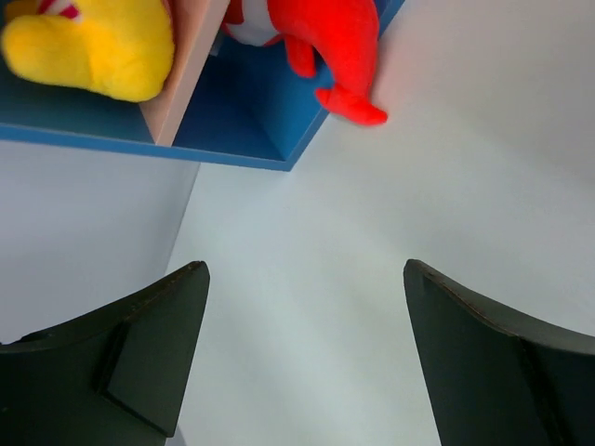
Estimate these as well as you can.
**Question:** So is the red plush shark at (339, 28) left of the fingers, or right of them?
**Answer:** right

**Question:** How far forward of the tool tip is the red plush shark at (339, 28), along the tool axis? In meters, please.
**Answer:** 0.184 m

